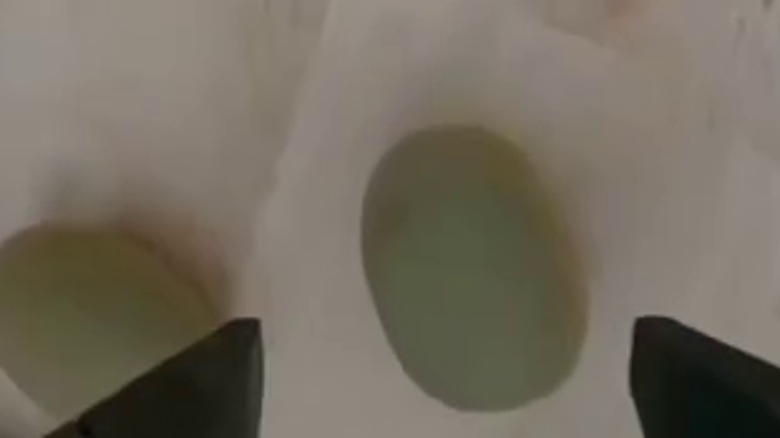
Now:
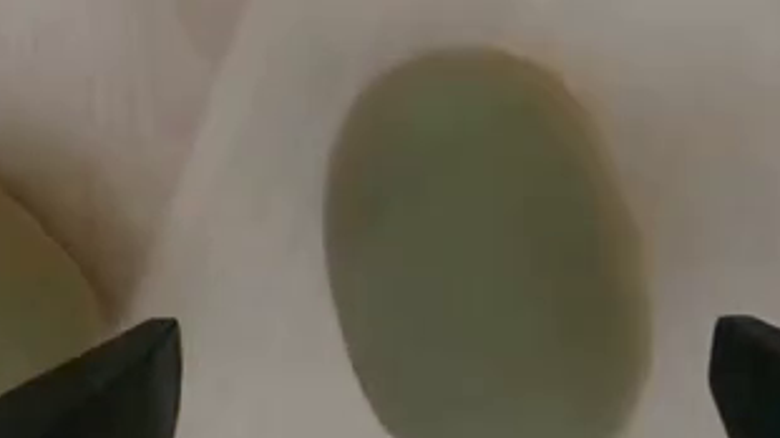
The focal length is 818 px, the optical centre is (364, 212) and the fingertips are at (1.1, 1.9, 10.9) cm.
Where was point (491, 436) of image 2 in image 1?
[481, 376]
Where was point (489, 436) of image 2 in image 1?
[479, 376]
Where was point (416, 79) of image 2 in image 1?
[421, 148]
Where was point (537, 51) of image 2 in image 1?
[499, 123]
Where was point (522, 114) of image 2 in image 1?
[491, 169]
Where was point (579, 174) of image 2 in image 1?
[526, 202]
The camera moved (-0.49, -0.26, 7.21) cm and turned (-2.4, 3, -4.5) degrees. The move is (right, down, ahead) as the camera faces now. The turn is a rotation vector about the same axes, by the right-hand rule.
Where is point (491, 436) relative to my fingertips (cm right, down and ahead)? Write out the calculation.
Same point in image 1: (481, 376)
Lens distortion: small
With the camera's turn undone = (481, 376) rotated by (2.4, -3, 4.5) degrees = (425, 347)
Shift in y = 347 − 436 = -89 px
Pixels from centre = 347 − 212 = 135 px
Depth = (focal length × move down − pixels from centre × move ahead) / shift = (818 × (-0.26) − 135 × 7.21) / (-89) = (-212.68 − 973.35) / (-89) = -1186.03 / (-89) = 13.3 cm
Right of the camera = (x − centre x) × depth / focal length = (491 − 364) × 13.3 / 818 = 2.1 cm
Down from the camera = (y − centre y) × depth / focal length = (436 − 212) × 13.3 / 818 = 3.6 cm
Offset = (right, down, depth) − fingertips = (2.1, 3.6, 13.3) − (1.1, 1.9, 10.9) = (1.0, 1.7, 2.4) cm
Between the fingers? no
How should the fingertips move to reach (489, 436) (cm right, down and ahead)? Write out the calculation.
Same point in image 1: (479, 376)
Lens distortion: small
With the camera's turn undone = (479, 376) rotated by (2.4, -3, 4.5) degrees = (423, 347)
Shift in y = 347 − 436 = -89 px
Pixels from centre = 347 − 212 = 135 px
Depth = (focal length × move down − pixels from centre × move ahead) / shift = (818 × (-0.26) − 135 × 7.21) / (-89) = (-212.68 − 973.35) / (-89) = -1186.03 / (-89) = 13.3 cm
Right of the camera = (x − centre x) × depth / focal length = (489 − 364) × 13.3 / 818 = 2.0 cm
Down from the camera = (y − centre y) × depth / focal length = (436 − 212) × 13.3 / 818 = 3.6 cm
Offset = (right, down, depth) − fingertips = (2.0, 3.6, 13.3) − (1.1, 1.9, 10.9) = (0.9, 1.7, 2.4) cm
Between the fingers? no
